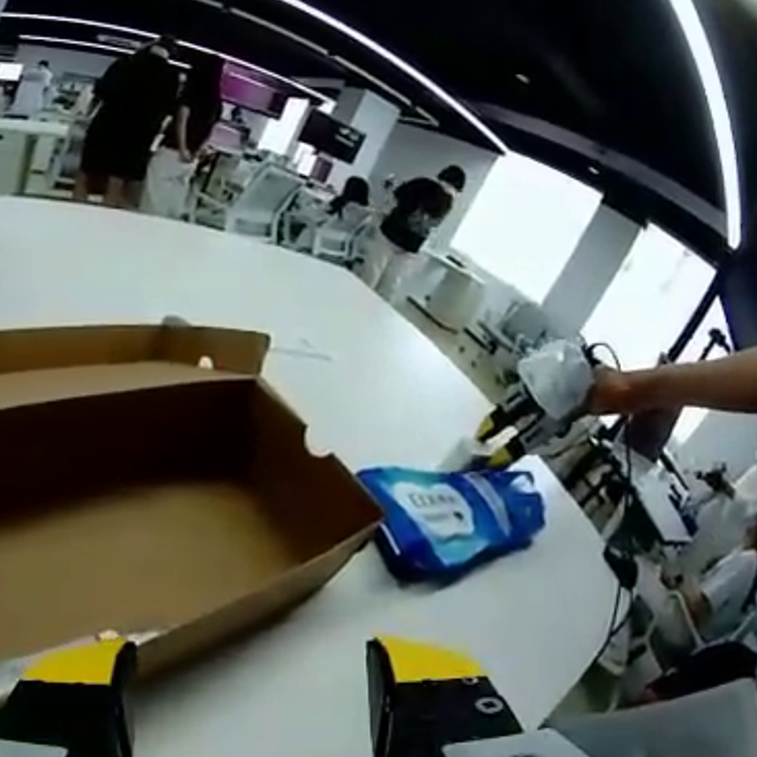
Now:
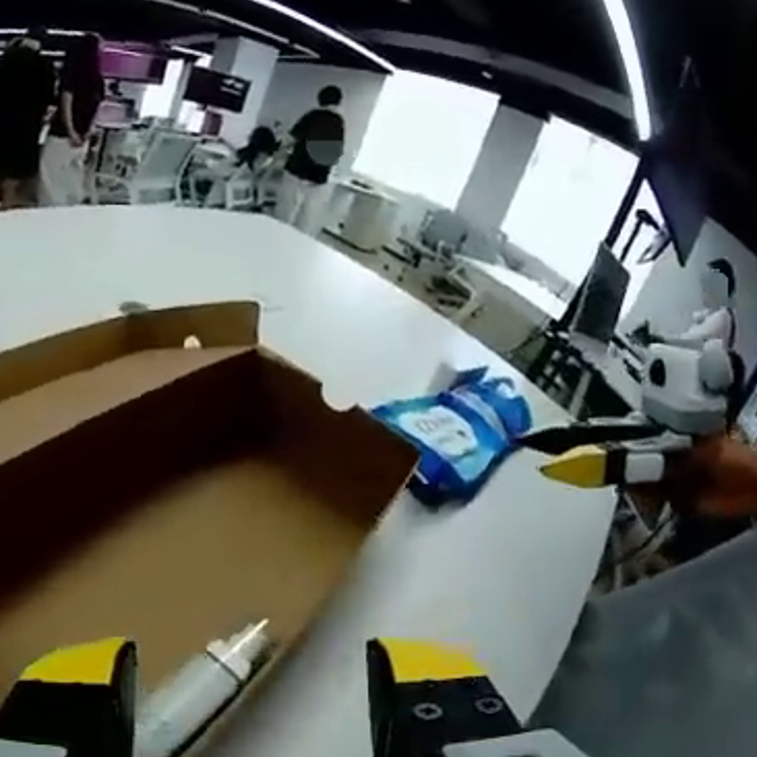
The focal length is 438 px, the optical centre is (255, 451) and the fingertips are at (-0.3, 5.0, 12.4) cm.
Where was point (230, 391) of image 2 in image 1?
[218, 412]
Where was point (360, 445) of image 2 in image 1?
[328, 494]
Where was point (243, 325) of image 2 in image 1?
[252, 356]
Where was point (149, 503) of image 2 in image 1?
[119, 496]
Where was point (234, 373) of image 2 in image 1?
[226, 395]
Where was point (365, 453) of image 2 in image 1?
[330, 503]
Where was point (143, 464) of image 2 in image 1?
[119, 457]
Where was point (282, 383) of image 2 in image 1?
[269, 417]
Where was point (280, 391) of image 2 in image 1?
[265, 424]
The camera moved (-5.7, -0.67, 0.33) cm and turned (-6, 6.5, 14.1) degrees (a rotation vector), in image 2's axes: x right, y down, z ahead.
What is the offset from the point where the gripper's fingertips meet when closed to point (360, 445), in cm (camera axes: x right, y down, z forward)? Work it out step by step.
In image 1: (328, 494)
Lens distortion: small
With the camera's turn undone = (328, 494) rotated by (6, -6.5, -14.1) degrees = (281, 435)
Shift in x = 281 - 360 = -79 px
Pixels from centre = 281 - 255 = 26 px
Depth = (focal length × move right - pixels from centre × move ahead) / shift = (438 × (-5.7) - 26 × 0.33) / (-79) = (-2496.6 - 8.58) / (-79) = -2505.18 / (-79) = 31.7 cm
Right of the camera ≈ 7.8 cm
Down from the camera ≈ -0.4 cm
From the fingertips = (right, down, depth) - fingertips = (7.8, -0.4, 31.7) - (-0.3, 5.0, 12.4) = (8.1, -5.4, 19.3) cm
Would the fingertips close on that exact spot? no
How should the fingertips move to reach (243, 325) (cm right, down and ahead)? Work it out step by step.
In image 1: (252, 356)
Lens distortion: small
With the camera's turn undone = (252, 356) rotated by (6, -6.5, -14.1) degrees = (172, 316)
Shift in x = 172 - 243 = -71 px
Pixels from centre = 172 - 255 = -83 px
Depth = (focal length × move right - pixels from centre × move ahead) / shift = (438 × (-5.7) - (-83) × 0.33) / (-71) = (-2496.6 - (-27.39)) / (-71) = -2469.21 / (-71) = 34.8 cm
Right of the camera ≈ -1.0 cm
Down from the camera ≈ -10.3 cm
From the fingertips = (right, down, depth) - fingertips = (-1.0, -10.3, 34.8) - (-0.3, 5.0, 12.4) = (-0.7, -15.3, 22.4) cm
Would the fingertips close on that exact spot? no
